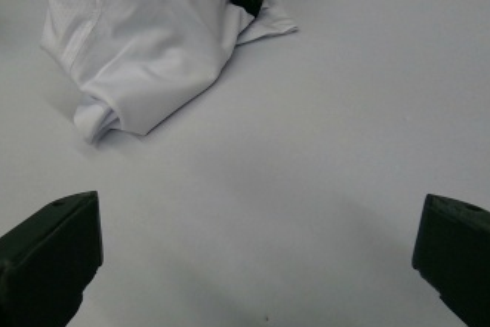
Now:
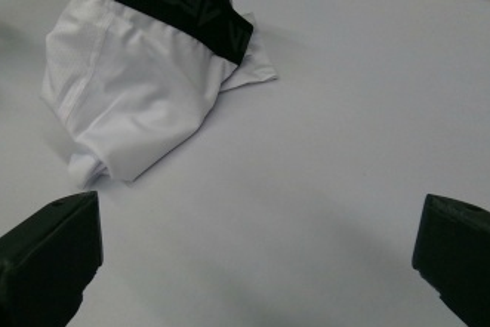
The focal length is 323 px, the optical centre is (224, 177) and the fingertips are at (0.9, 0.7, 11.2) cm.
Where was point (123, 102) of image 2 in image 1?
[134, 49]
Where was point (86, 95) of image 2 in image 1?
[92, 40]
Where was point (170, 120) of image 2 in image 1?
[185, 69]
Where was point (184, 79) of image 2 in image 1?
[200, 23]
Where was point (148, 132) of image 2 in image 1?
[162, 81]
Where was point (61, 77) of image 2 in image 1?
[64, 19]
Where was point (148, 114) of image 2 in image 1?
[161, 63]
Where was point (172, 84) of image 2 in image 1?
[186, 29]
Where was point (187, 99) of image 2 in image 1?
[203, 47]
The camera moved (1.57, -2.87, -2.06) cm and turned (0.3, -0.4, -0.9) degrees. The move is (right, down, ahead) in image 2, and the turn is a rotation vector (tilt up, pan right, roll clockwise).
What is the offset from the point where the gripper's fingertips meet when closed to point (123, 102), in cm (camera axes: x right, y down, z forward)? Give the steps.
In image 1: (134, 49)
Lens distortion: small
Corrected for the turn = (134, 49) rotated by (-0.3, 0.4, 0.9) degrees = (139, 50)
Disparity in y = 50 - 102 = -52 px
Pixels from centre = 50 - 177 = -127 px
Depth = (focal length * move down - pixels from centre * move ahead) / disparity = (323 * (-2.87) - (-127) * (-2.06)) / (-52) = (-927.01 - 261.62) / (-52) = -1188.63 / (-52) = 22.9 cm
Right of the camera = (x - centre x) * depth / focal length = (123 - 224) * 22.9 / 323 = -7.2 cm
Down from the camera = (y - centre y) * depth / focal length = (102 - 177) * 22.9 / 323 = -5.3 cm
Offset = (right, down, depth) - fingertips = (-7.2, -5.3, 22.9) - (0.9, 0.7, 11.2) = (-8.1, -6.0, 11.7) cm
Is that point where the fingertips would close? no
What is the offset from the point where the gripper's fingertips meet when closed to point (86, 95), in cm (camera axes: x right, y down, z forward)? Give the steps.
In image 1: (92, 40)
Lens distortion: small
Corrected for the turn = (92, 40) rotated by (-0.3, 0.4, 0.9) degrees = (97, 40)
Disparity in y = 40 - 95 = -55 px
Pixels from centre = 40 - 177 = -137 px
Depth = (focal length * move down - pixels from centre * move ahead) / disparity = (323 * (-2.87) - (-137) * (-2.06)) / (-55) = (-927.01 - 282.22) / (-55) = -1209.23 / (-55) = 22.0 cm
Right of the camera = (x - centre x) * depth / focal length = (86 - 224) * 22.0 / 323 = -9.4 cm
Down from the camera = (y - centre y) * depth / focal length = (95 - 177) * 22.0 / 323 = -5.6 cm
Offset = (right, down, depth) - fingertips = (-9.4, -5.6, 22.0) - (0.9, 0.7, 11.2) = (-10.3, -6.3, 10.8) cm
Is that point where the fingertips would close? no
